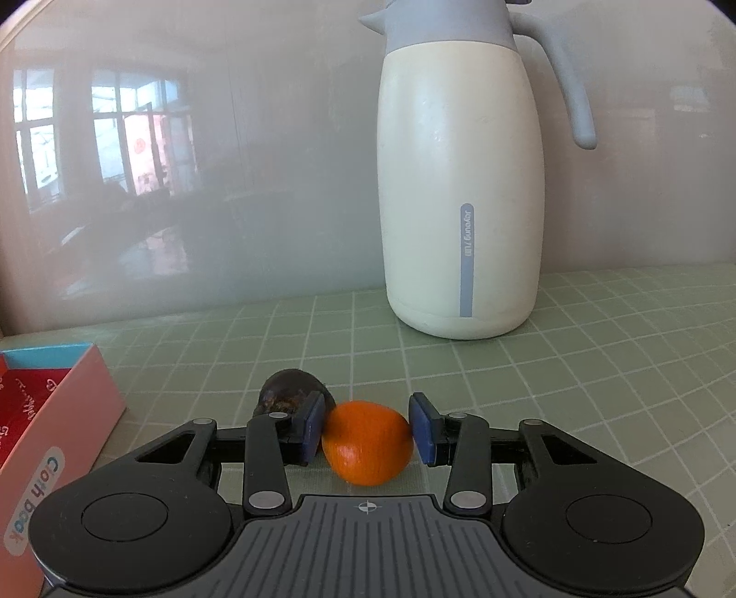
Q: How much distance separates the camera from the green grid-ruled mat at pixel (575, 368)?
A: 8.3 inches
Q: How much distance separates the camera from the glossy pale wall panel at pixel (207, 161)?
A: 12.5 inches
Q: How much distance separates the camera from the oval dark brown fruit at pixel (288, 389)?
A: 7.2 inches
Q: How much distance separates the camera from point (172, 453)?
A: 3.1 inches
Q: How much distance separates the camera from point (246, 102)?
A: 11.4 inches
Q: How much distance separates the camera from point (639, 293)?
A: 11.2 inches
